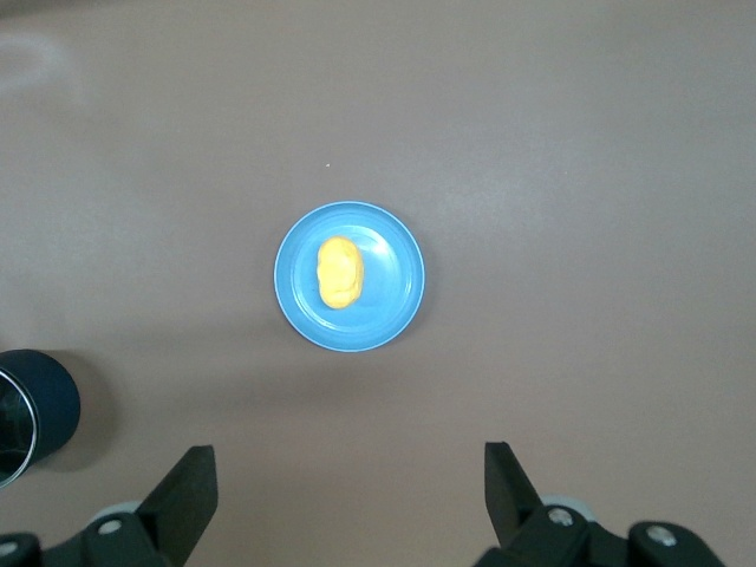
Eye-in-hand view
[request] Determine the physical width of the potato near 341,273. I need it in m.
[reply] around 0.06 metres
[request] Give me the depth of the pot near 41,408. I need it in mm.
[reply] around 570 millimetres
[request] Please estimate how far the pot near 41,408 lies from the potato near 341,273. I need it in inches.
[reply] around 16 inches
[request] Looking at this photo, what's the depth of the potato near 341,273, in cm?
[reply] around 56 centimetres
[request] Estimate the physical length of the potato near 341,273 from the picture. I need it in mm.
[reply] around 91 millimetres
